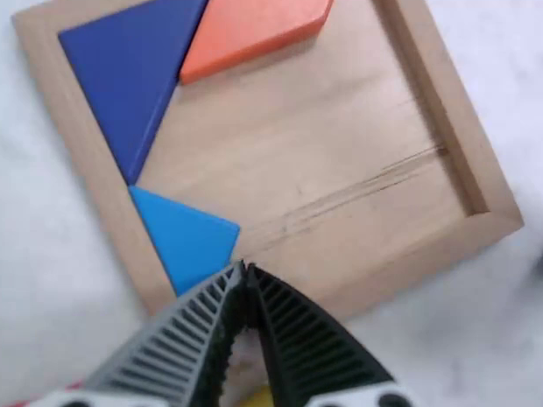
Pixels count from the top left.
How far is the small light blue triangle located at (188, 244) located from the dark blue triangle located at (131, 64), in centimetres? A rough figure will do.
I'd say 6 centimetres.
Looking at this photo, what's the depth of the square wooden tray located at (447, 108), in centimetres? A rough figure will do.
Looks like 13 centimetres.
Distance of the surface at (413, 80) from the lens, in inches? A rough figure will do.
Its depth is about 5 inches.
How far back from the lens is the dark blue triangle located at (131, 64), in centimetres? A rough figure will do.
12 centimetres, roughly.
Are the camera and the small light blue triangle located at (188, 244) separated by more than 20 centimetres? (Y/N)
N
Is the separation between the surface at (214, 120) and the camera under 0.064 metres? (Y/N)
N
